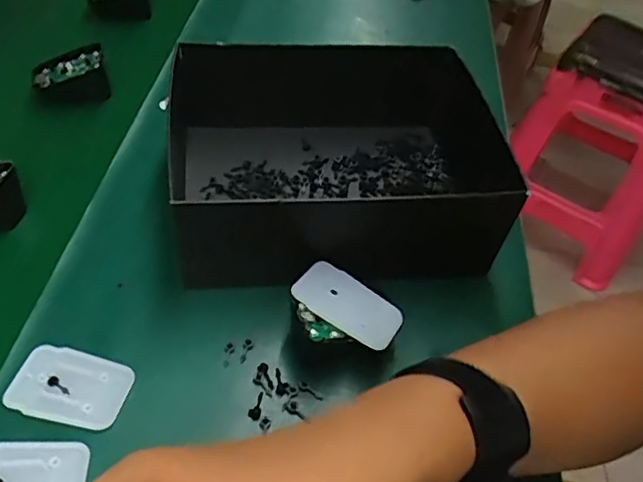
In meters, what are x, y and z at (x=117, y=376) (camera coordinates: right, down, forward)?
(-0.125, 0.083, 0.350)

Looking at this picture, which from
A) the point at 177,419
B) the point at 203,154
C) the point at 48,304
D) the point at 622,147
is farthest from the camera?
the point at 622,147

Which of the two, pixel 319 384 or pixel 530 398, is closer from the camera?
pixel 530 398

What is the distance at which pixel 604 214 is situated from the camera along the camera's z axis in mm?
1264

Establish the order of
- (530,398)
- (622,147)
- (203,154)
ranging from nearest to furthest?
(530,398) < (203,154) < (622,147)

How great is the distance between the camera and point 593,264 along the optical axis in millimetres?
1381

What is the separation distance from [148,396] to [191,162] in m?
0.21

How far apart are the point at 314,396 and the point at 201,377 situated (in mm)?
72

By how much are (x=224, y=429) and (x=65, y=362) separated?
10.8 cm

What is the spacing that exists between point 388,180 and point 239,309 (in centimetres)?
18.0

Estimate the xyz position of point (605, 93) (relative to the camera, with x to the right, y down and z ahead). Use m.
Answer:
(0.571, -0.298, 1.170)

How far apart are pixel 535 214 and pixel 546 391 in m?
1.05

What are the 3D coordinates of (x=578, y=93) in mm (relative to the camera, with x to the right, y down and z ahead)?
(525, -303, 1188)

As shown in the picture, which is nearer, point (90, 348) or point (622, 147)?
point (90, 348)

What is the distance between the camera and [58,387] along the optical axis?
13.46 inches

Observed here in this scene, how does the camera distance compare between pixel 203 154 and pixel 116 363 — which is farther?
pixel 203 154

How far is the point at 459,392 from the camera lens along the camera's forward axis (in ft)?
0.87

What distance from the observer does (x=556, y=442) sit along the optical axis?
31.1cm

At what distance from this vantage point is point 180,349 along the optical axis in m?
0.37

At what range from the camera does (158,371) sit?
35.7cm

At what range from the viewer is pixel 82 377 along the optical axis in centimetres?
34.8

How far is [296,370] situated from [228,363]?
4.4 centimetres

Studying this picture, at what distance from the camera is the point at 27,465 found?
0.31m
